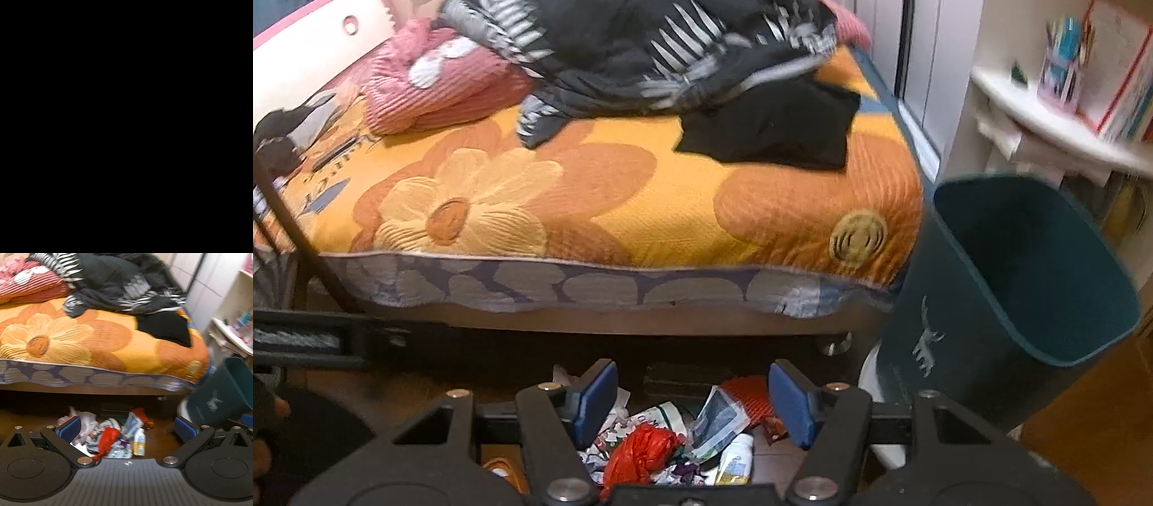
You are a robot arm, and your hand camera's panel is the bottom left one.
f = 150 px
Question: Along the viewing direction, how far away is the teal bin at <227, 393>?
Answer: 39.3 centimetres

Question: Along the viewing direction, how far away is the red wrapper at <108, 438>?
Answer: 56.6 centimetres

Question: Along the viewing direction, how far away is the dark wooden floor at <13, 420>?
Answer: 54.2 centimetres

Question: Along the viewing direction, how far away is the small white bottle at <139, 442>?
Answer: 61.3 centimetres

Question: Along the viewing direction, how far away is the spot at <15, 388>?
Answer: 45.7 centimetres

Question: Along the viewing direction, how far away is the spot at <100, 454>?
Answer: 52.7 centimetres

